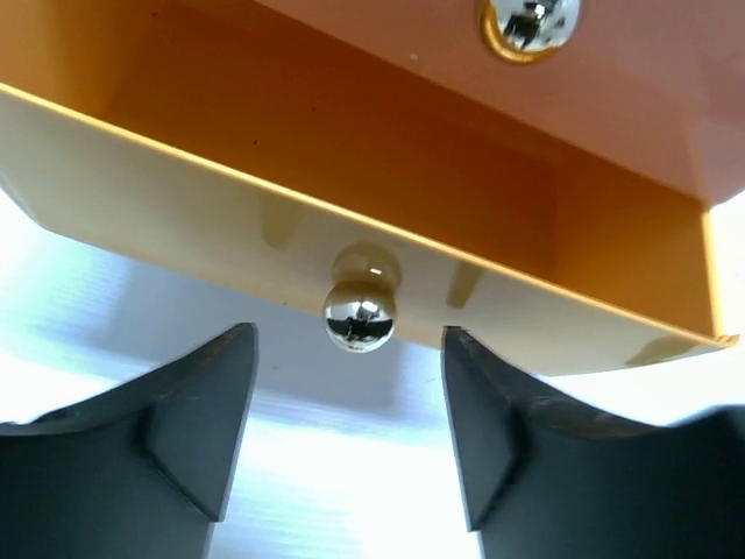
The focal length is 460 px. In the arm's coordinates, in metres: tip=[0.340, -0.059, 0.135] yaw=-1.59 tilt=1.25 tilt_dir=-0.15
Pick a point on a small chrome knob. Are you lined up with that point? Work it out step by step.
Small chrome knob: at (524, 32)
Going straight down, the gripper lands at: (347, 335)
Offset right in the picture ≈ 0.009 m
Offset up in the picture ≈ 0.046 m
Picture right, in the arm's axes = (cos(yaw), sin(yaw)) = (cos(-1.59), sin(-1.59)) = (-0.019, -1.000)
Picture up, in the arm's axes = (-sin(yaw), cos(yaw)) = (1.000, -0.019)
Move = offset right × picture right + offset up × picture up = 0.009 × (-0.019, -1.000) + 0.046 × (1.000, -0.019) = (0.046, -0.010) m
Target = tip + move = (0.340, -0.059) + (0.046, -0.010) = (0.386, -0.069) m
Length of the move = √(0.046² + (-0.010)²) = 0.047 m
Lined up (within 0.02 m)? 0.047 ≥ 0.02, so no
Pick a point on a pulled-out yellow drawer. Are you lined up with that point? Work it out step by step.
Pulled-out yellow drawer: at (215, 142)
Going straight down, the gripper lands at: (347, 335)
Offset right in the picture ≈ -0.049 m
Offset up in the picture ≈ 0.080 m
Picture right, in the arm's axes = (cos(yaw), sin(yaw)) = (cos(-1.59), sin(-1.59)) = (-0.019, -1.000)
Picture up, in the arm's axes = (-sin(yaw), cos(yaw)) = (1.000, -0.019)
Move = offset right × picture right + offset up × picture up = -0.049 × (-0.019, -1.000) + 0.080 × (1.000, -0.019) = (0.081, 0.047) m
Target = tip + move = (0.340, -0.059) + (0.081, 0.047) = (0.421, -0.012) m
Length of the move = √(0.081² + 0.047²) = 0.094 m
Lined up (within 0.02 m)? 0.094 ≥ 0.02, so no
